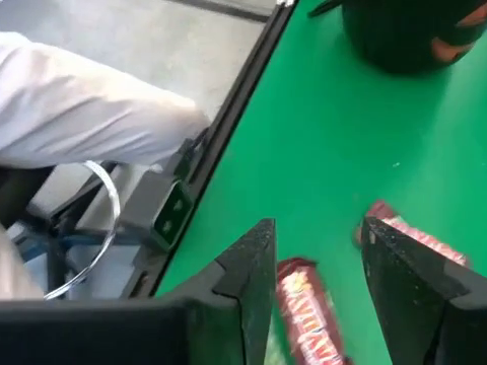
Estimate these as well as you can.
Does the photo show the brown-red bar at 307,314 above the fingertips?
No.

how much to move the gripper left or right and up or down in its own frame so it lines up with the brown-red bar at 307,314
Move the gripper 0.5 centimetres right and 10.8 centimetres down.

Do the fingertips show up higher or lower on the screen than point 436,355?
In the image, the fingertips appear higher than point 436,355.

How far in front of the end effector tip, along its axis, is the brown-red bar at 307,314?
Roughly 8.1 centimetres ahead of the tips.

